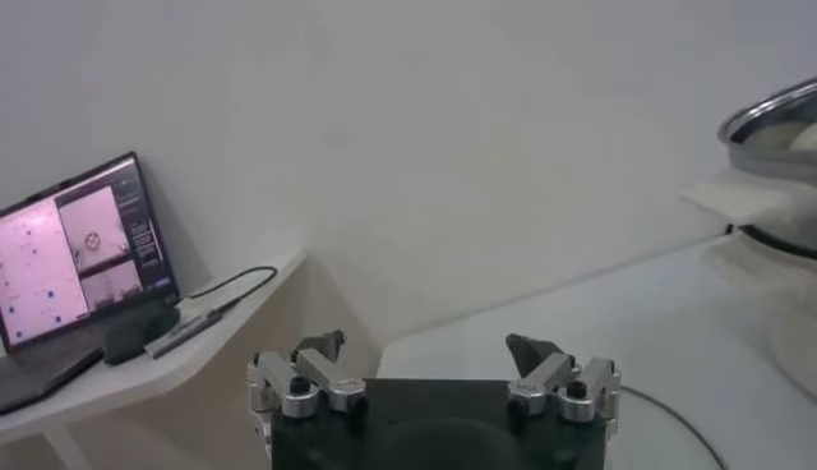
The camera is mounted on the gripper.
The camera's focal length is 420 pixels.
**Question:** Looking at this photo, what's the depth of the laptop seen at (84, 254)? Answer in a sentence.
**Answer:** The camera is separated from the laptop seen at (84, 254) by 698 millimetres.

